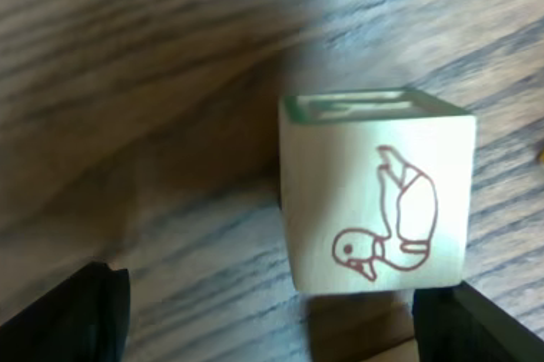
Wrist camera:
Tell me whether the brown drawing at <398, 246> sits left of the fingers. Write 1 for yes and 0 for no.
0

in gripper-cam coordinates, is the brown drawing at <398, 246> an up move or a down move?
Up

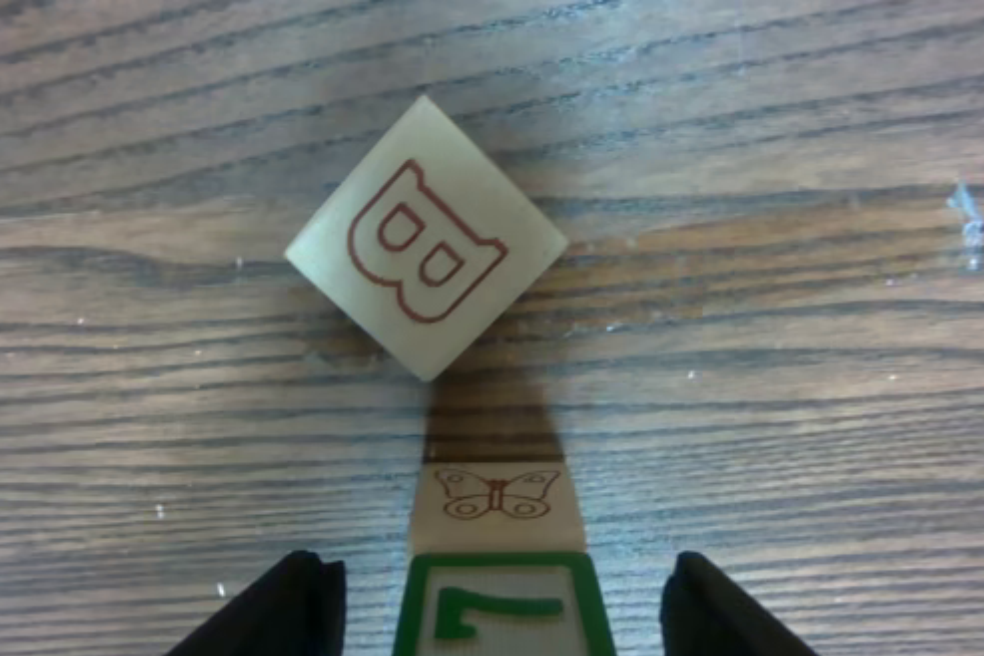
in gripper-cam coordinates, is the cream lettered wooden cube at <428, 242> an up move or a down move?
Up

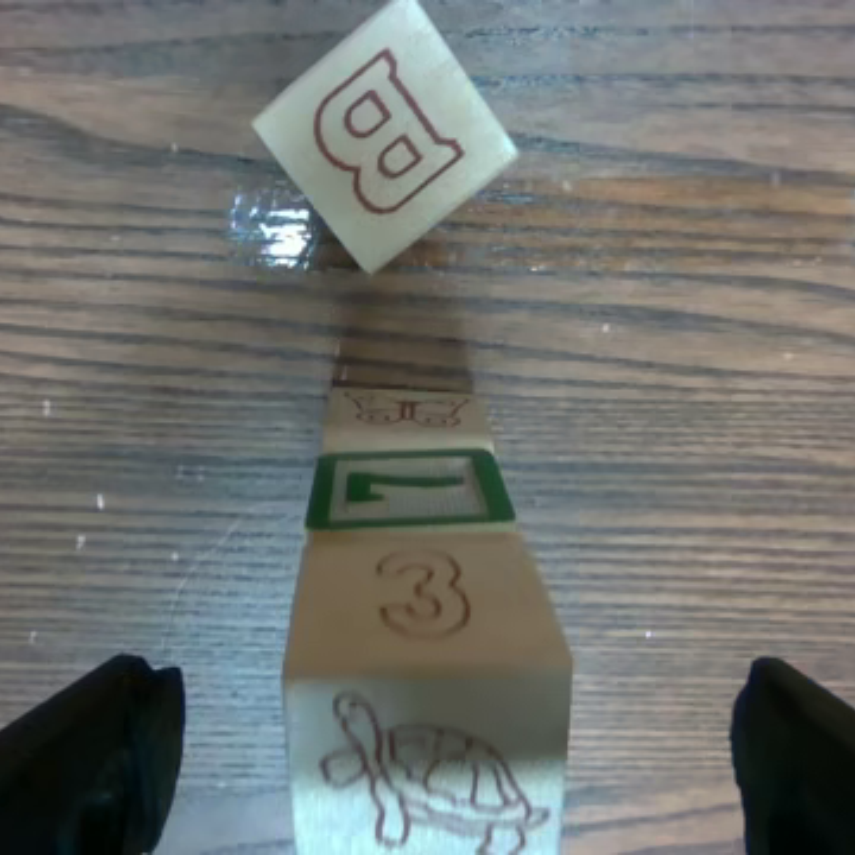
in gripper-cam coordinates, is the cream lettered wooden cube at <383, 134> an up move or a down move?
Up

